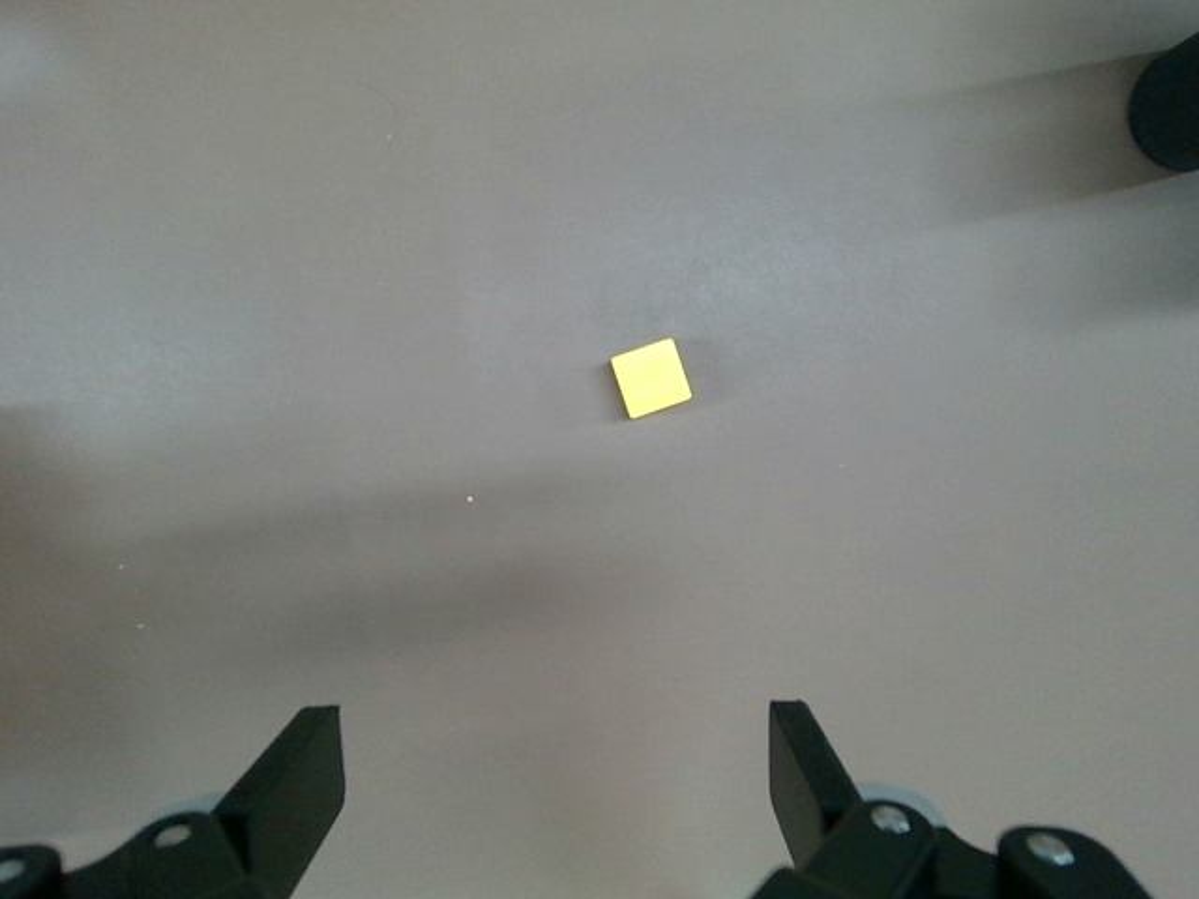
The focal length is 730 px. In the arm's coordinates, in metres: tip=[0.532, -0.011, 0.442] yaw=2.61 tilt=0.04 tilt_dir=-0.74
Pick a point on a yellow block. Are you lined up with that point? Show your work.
Yellow block: pixel (651, 375)
Going straight down, the gripper lands at: (608, 466)
Error right in the picture: about 0.034 m
Error up in the picture: about 0.076 m
Picture right, in the arm's axes = (cos(yaw), sin(yaw)) = (cos(2.61), sin(2.61)) = (-0.862, 0.507)
Picture up, in the arm's axes = (-sin(yaw), cos(yaw)) = (-0.507, -0.862)
Move = error right * picture right + error up * picture up = 0.034 * (-0.862, 0.507) + 0.076 * (-0.507, -0.862) = (-0.068, -0.048) m
Goal = tip + move = (0.532, -0.011) + (-0.068, -0.048) = (0.464, -0.059) m
Length of the move = sqrt((-0.068)^2 + (-0.048)^2) = 0.083 m
Lined up (within 0.02 m)? 0.083 >= 0.02, so no
